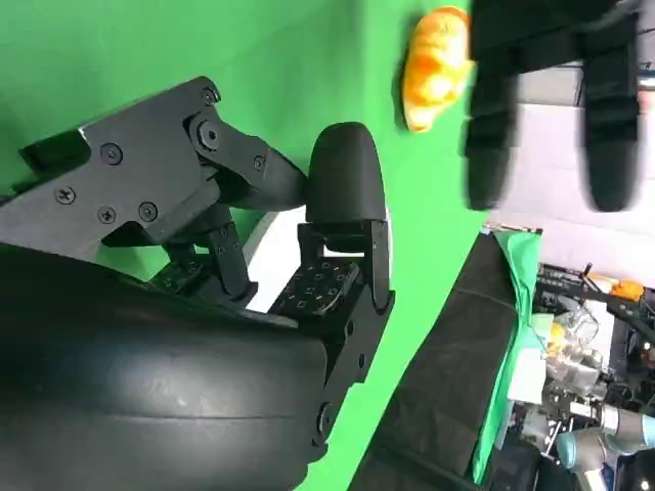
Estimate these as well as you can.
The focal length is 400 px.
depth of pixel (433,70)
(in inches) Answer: 13.5
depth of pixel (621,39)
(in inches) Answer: 6.7
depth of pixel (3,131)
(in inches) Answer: 5.4
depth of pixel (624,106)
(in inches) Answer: 7.0
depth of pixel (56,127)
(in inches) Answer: 5.9
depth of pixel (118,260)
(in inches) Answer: 7.1
